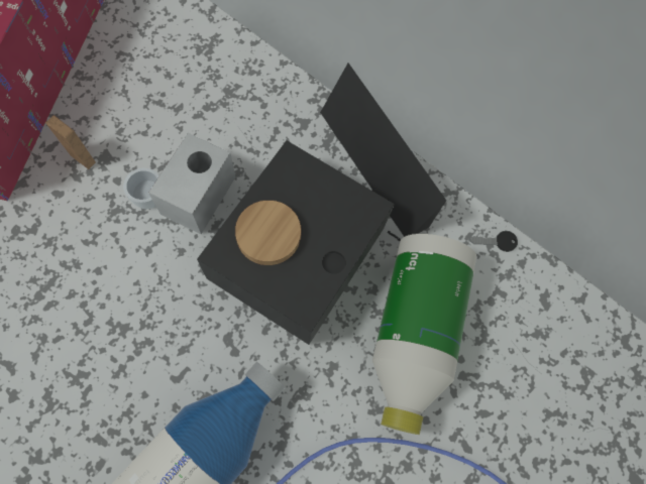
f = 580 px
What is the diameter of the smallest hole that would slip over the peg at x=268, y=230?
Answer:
Around 5.0 cm.
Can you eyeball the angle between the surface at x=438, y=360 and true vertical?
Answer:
Around 67°.
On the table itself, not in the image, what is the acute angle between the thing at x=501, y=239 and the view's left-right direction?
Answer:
Around 11°.
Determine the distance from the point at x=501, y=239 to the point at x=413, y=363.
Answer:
Around 16.6 cm.
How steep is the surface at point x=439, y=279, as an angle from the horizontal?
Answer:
Around 1°.
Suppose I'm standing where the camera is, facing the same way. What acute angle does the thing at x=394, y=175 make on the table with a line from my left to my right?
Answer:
Around 59°.
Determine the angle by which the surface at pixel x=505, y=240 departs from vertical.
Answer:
Around 90°.
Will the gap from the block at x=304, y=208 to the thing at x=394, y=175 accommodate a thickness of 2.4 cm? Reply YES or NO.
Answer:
NO.
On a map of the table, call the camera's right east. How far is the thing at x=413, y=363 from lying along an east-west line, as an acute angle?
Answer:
Around 75°.
